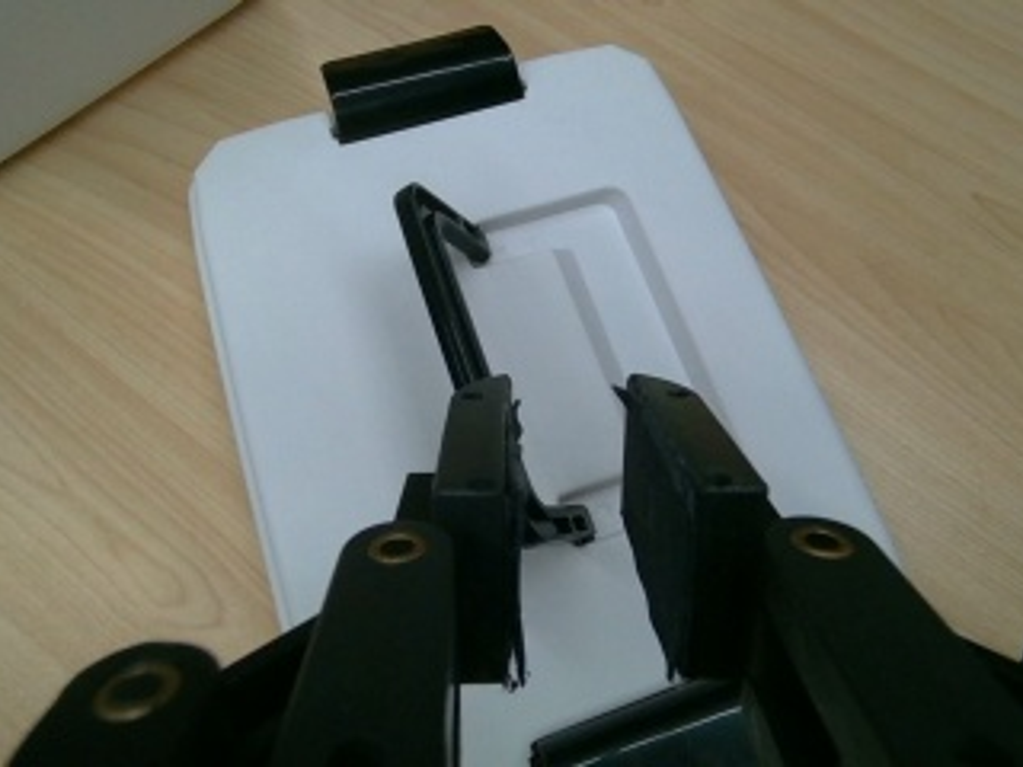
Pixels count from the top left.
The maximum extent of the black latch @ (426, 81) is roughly 6.4 cm.
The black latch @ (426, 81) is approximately 2.8 cm in width.
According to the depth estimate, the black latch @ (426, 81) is 23.7 cm from the camera.
